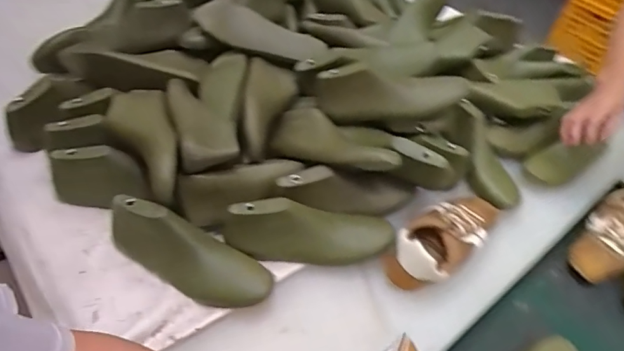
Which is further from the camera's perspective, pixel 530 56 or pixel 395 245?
pixel 530 56

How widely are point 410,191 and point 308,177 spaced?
223 millimetres

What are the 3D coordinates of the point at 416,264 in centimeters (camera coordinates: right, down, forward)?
(16.2, 13.8, 68.3)

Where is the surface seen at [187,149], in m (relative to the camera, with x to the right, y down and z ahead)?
(-0.187, -0.040, 0.664)

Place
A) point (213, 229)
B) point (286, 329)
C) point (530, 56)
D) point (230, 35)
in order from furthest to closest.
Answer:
point (530, 56)
point (230, 35)
point (213, 229)
point (286, 329)

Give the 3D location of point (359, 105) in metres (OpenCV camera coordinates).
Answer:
(0.087, -0.128, 0.813)

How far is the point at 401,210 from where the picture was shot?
789mm

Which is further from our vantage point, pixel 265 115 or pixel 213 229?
pixel 265 115

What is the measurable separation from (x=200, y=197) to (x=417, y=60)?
1.695 ft

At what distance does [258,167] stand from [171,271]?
0.22m

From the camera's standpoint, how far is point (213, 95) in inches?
32.12

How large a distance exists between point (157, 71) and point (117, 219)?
308mm

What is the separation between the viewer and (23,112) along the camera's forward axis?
743mm

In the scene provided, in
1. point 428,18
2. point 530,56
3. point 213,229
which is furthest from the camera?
point 530,56

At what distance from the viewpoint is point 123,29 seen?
36.04 inches

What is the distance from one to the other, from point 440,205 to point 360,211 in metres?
0.14

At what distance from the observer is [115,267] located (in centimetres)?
67.5

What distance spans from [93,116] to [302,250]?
416 mm

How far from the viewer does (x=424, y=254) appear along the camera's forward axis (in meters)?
0.68

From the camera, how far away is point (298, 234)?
0.69 metres

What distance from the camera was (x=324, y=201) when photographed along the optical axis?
729mm

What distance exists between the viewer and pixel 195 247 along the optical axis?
651mm
